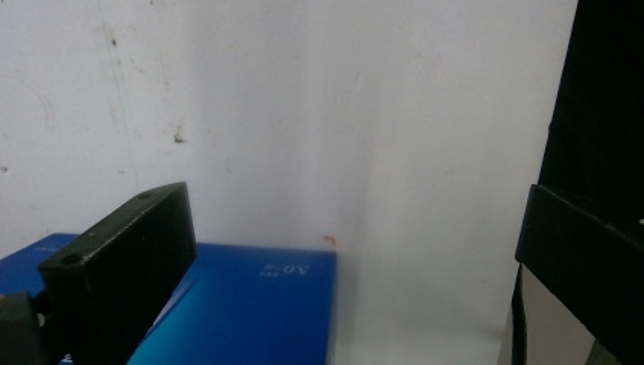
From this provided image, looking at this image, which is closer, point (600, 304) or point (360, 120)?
point (600, 304)

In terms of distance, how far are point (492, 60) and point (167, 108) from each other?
221 mm

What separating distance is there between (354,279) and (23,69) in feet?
0.95

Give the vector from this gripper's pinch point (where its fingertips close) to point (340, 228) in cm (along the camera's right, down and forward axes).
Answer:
(0.5, 2.8, 13.9)

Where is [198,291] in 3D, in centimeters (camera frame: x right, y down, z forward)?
(-8.2, 7.1, 21.6)

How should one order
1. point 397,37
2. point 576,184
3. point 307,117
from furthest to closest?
point 576,184 > point 307,117 > point 397,37

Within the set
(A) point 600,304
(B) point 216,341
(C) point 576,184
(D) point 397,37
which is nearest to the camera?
(A) point 600,304

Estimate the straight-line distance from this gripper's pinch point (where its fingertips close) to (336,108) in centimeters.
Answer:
12.4

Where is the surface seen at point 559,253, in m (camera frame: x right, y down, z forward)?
(0.058, 0.017, 0.080)

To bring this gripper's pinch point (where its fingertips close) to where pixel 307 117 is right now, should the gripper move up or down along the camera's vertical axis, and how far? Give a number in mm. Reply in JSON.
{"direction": "up", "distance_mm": 52}

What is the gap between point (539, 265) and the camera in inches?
3.41

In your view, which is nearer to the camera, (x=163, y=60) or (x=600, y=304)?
(x=600, y=304)

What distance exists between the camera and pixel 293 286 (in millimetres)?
218

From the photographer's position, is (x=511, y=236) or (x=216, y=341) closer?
(x=216, y=341)

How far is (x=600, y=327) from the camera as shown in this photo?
0.232 ft

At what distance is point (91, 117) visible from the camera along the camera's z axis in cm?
24.3

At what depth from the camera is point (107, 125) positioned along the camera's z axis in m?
0.24

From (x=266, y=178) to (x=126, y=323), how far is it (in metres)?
0.18

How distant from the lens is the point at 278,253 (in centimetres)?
25.6

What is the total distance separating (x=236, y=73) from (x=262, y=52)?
23mm

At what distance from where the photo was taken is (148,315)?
76 millimetres

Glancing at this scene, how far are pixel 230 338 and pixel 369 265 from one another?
12.1 centimetres

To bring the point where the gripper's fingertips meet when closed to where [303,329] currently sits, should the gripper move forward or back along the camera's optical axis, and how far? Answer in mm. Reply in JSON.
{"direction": "forward", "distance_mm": 72}

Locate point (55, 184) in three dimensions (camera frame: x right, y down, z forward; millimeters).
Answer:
(-217, 1, 265)

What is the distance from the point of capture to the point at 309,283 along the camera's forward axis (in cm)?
22.1

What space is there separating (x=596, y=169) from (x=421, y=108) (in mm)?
210

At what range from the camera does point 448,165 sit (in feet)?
0.75
